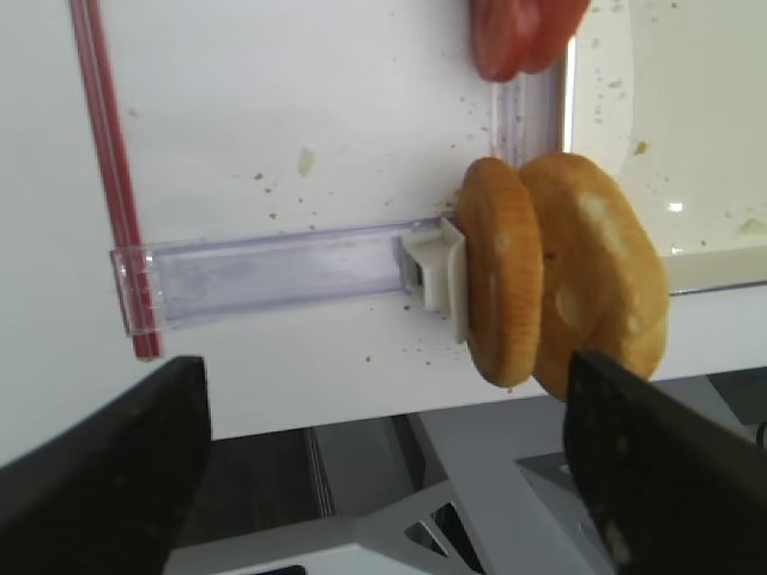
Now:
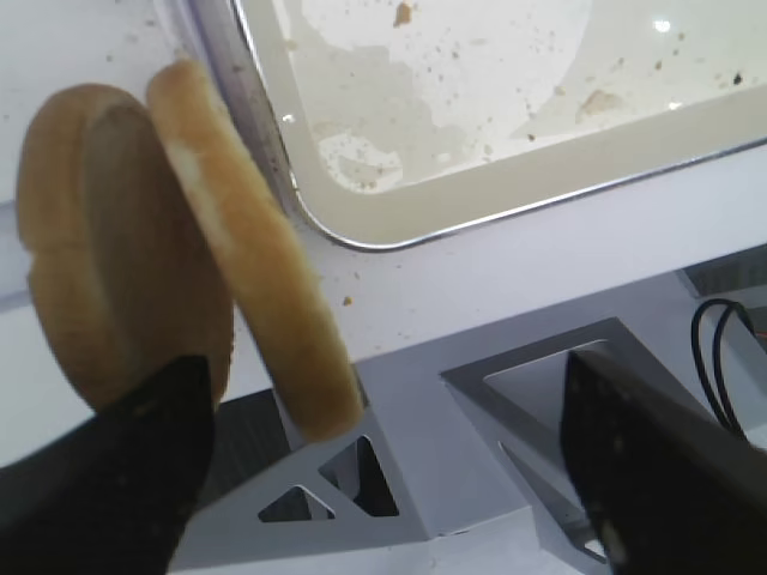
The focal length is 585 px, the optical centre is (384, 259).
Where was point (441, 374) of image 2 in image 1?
[516, 461]
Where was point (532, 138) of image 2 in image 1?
[704, 244]
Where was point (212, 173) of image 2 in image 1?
[616, 211]
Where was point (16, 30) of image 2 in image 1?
[408, 118]
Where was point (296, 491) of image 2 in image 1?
[421, 525]
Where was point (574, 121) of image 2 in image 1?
[733, 237]
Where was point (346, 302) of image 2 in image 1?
hidden
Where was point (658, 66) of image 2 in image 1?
out of view
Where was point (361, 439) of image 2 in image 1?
[447, 505]
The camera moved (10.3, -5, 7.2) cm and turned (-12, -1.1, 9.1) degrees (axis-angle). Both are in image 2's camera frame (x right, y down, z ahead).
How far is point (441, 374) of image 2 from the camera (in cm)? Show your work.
In image 1: (516, 461)
Lens distortion: small
Corrected for the turn = (516, 461) rotated by (12, 1.1, -9.1) degrees = (541, 310)
Disparity in x = 541 - 441 = 100 px
Pixels from centre = 541 - 384 = 157 px
Depth = (focal length × move right - pixels from centre × move ahead) / disparity = (585 × 10.3 - 157 × 7.2) / 100 = (6025.5 - 1130.4) / 100 = 4895.1 / 100 = 49.0 cm
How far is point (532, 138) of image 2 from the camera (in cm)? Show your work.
In image 1: (704, 244)
Lens distortion: small
Corrected for the turn = (704, 244) rotated by (12, 1.1, -9.1) degrees = (714, 64)
Disparity in x = 714 - 532 = 182 px
Pixels from centre = 714 - 384 = 330 px
Depth = (focal length × move right - pixels from centre × move ahead) / disparity = (585 × 10.3 - 330 × 7.2) / 182 = (6025.5 - 2376) / 182 = 3649.5 / 182 = 20.1 cm
